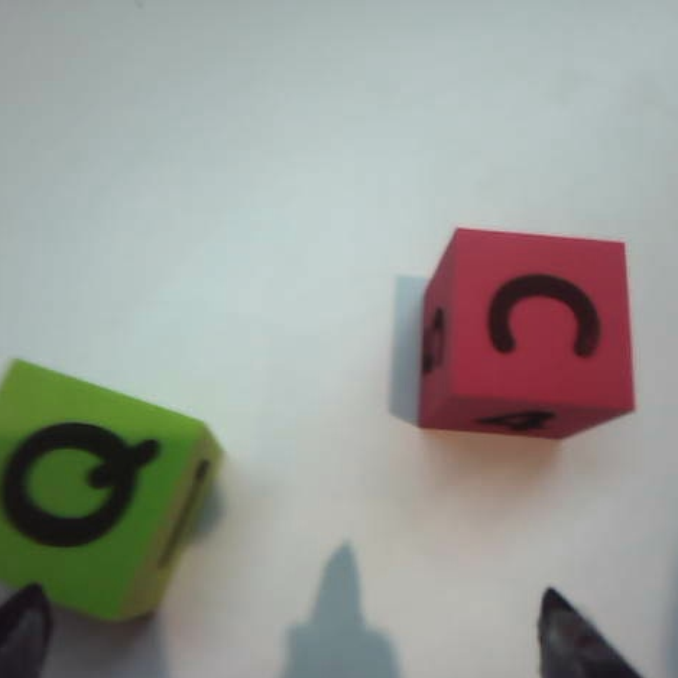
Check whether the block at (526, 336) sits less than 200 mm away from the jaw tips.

yep

